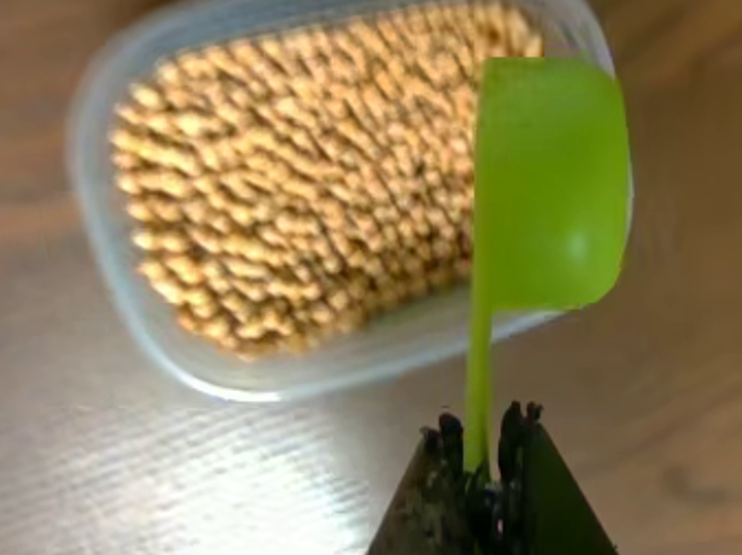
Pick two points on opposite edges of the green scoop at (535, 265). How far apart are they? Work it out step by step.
Physical size ≈ 2.3 cm
Edge pixels: (472, 263), (619, 269)
Size in the image = √((619 − 472)² + (269 − 263)²) = 147 px
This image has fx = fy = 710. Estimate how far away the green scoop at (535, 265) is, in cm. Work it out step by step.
Distance = focal length × physical size / size in the image = 710 × 2.3 / 147 = 11.1 cm
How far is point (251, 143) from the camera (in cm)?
21.6
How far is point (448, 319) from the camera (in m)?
0.23
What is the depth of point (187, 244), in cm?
21.0
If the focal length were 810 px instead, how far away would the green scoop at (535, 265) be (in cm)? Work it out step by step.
Distance = focal length × physical size / size in the image = 810 × 2.3 / 147 = 12.7 cm
